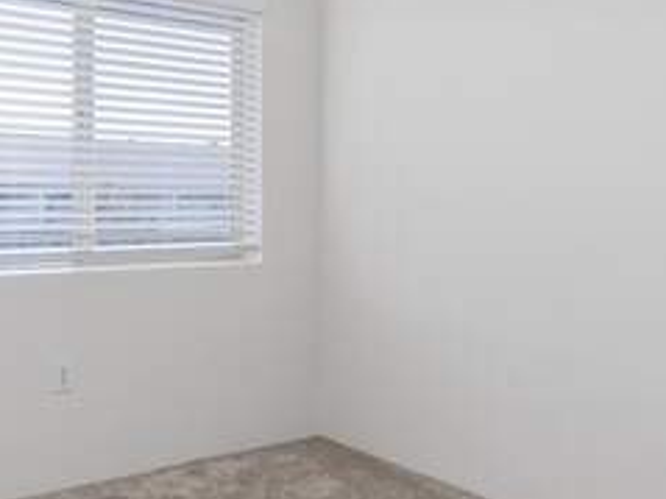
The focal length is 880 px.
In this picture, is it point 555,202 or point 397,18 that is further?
point 397,18

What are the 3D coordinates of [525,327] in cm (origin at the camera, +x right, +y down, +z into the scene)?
(62, 25, 287)

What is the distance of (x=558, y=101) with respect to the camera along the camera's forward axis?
2.72m

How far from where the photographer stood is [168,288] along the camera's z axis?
3318 mm

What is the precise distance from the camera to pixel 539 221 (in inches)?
110

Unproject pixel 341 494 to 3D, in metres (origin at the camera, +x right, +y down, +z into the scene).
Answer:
(0.03, 0.84, 3.08)

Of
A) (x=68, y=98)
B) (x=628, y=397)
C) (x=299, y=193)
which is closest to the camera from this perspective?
(x=628, y=397)

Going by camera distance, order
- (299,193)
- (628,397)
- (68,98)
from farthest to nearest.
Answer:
(299,193)
(68,98)
(628,397)

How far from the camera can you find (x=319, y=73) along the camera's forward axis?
144 inches

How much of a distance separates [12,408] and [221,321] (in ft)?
2.78

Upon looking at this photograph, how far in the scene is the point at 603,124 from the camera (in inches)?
102

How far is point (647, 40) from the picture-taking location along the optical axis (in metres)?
2.47

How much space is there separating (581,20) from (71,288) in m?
1.91

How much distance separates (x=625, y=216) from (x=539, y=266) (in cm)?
36

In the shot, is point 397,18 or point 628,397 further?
point 397,18

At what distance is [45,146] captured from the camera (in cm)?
303

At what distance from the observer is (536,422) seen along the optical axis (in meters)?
2.85

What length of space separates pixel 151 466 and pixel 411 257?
4.07ft

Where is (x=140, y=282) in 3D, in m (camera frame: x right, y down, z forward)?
(-0.71, 0.12, 3.24)

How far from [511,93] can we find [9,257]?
1771mm

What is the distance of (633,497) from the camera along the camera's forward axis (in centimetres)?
257

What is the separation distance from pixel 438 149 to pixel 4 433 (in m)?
1.78
